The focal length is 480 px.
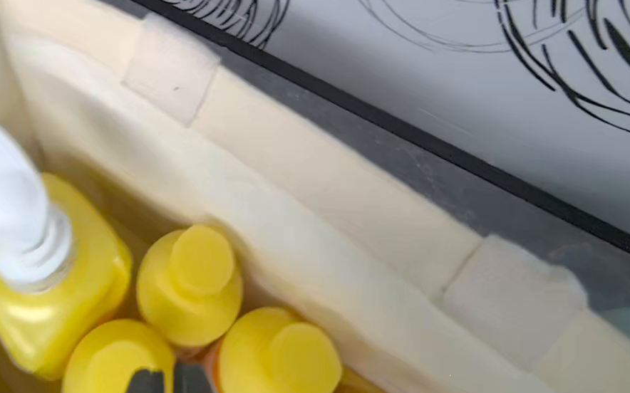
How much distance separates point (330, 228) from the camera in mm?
221

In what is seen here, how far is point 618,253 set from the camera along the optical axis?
24.04 inches

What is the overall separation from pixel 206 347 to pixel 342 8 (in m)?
0.381

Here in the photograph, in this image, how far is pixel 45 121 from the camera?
23.5cm

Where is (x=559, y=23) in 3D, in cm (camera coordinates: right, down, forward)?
(19.9, -14.2, 47.5)

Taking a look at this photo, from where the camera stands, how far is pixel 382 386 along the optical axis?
27.2 centimetres

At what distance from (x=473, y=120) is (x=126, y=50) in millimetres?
460

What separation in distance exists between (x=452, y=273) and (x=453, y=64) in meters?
0.361

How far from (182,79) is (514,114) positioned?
0.441 meters

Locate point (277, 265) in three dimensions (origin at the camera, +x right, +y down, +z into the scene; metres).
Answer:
(-0.019, 0.029, 0.235)

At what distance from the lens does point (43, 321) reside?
19.5cm

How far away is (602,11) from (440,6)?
116 mm

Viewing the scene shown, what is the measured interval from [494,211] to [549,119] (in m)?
0.100

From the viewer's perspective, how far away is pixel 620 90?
51.2cm

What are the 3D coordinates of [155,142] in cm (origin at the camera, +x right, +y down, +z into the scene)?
(-7.6, -2.3, 21.9)

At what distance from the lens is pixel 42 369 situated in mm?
201

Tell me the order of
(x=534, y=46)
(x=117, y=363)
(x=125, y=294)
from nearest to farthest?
(x=117, y=363)
(x=125, y=294)
(x=534, y=46)

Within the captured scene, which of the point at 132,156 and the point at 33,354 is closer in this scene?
the point at 33,354

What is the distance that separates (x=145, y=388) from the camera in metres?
0.083

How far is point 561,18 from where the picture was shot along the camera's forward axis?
0.471 metres

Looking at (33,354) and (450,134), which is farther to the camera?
(450,134)

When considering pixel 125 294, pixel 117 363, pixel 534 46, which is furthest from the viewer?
pixel 534 46

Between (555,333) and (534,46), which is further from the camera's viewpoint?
(534,46)
